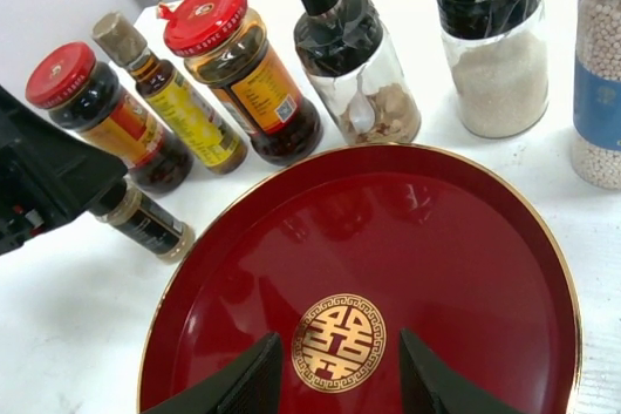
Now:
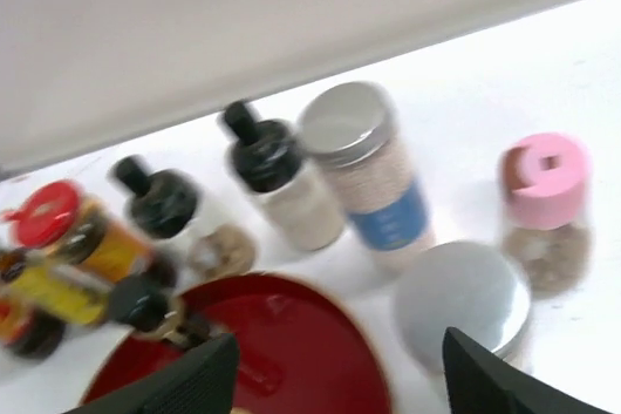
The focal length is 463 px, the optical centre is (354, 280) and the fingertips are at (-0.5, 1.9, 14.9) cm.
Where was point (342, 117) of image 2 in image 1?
out of view
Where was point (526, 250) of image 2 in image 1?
out of view
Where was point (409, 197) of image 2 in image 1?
out of view
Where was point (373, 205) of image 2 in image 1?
out of view
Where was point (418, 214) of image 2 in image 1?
out of view
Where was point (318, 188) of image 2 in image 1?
[535, 51]
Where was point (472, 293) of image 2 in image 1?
out of view
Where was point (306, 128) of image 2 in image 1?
out of view
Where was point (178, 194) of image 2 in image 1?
[363, 20]
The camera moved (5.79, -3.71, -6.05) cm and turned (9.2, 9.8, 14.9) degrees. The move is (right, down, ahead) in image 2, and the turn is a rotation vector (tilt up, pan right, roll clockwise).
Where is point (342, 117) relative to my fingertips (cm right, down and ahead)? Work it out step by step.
In image 1: out of view, so can't triangulate
Estimated depth ≈ 27.0 cm
Right of the camera = (x − centre x) × depth ÷ focal length = (342 − 354) × 27.0 ÷ 463 = -0.7 cm
Down from the camera = (y − centre y) × depth ÷ focal length = (117 − 280) × 27.0 ÷ 463 = -9.5 cm
From the fingertips = (right, down, depth) − fingertips = (-0.7, -9.5, 27.0) − (-0.5, 1.9, 14.9) = (-0.2, -11.4, 12.1) cm
If I closed now, would that point be between the fingertips? no
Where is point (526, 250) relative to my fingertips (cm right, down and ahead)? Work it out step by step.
In image 1: out of view, so can't triangulate
Estimated depth ≈ 29.9 cm
Right of the camera = (x − centre x) × depth ÷ focal length = (526 − 354) × 29.9 ÷ 463 = 11.1 cm
Down from the camera = (y − centre y) × depth ÷ focal length = (250 − 280) × 29.9 ÷ 463 = -1.9 cm
From the fingertips = (right, down, depth) − fingertips = (11.1, -1.9, 29.9) − (-0.5, 1.9, 14.9) = (11.6, -3.8, 15.0) cm
If I closed now, would that point be between the fingertips? no
